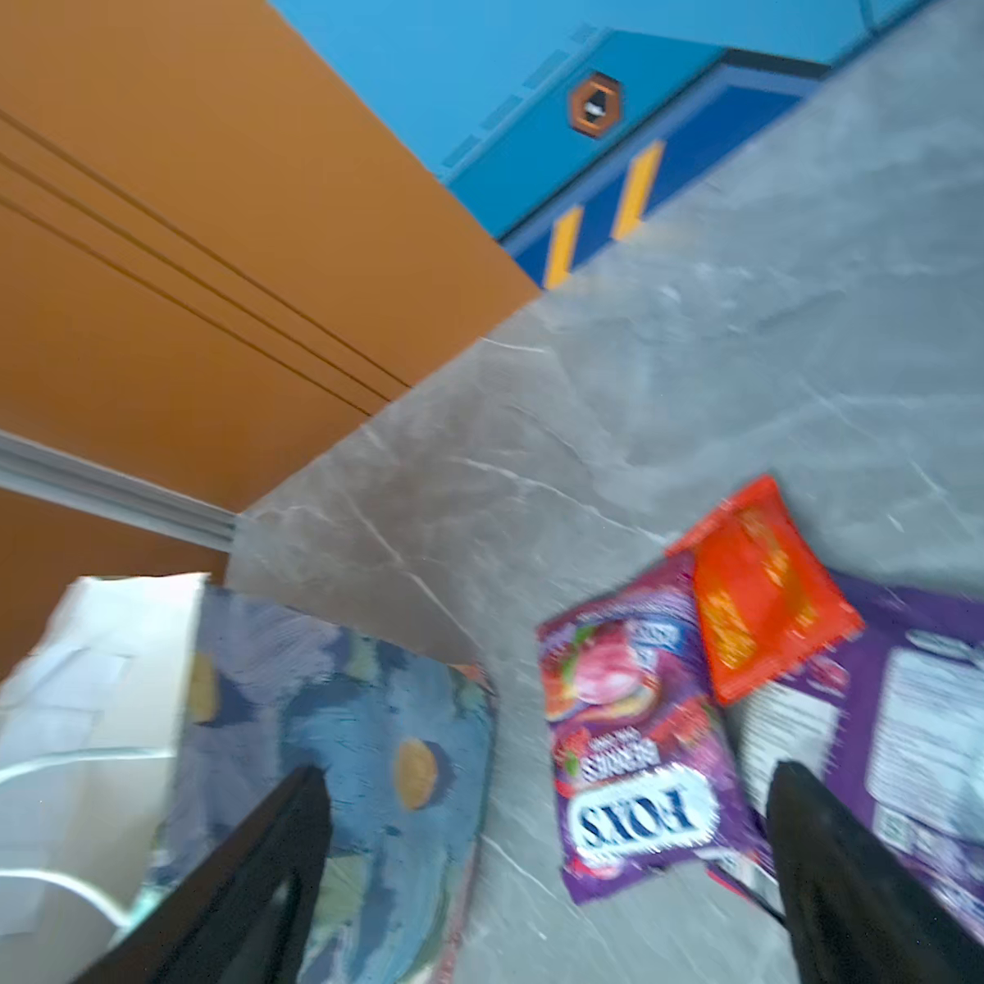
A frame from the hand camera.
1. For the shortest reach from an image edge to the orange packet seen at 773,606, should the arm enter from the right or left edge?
Right
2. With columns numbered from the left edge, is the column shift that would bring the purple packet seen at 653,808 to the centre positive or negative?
Negative
